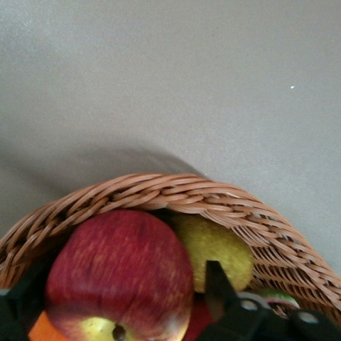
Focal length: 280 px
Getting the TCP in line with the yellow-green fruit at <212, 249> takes 0.05m right and 0.02m up.
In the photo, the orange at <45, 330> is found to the left of the gripper.
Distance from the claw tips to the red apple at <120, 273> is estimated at 0.06m.
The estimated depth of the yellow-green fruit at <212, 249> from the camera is 0.17m.
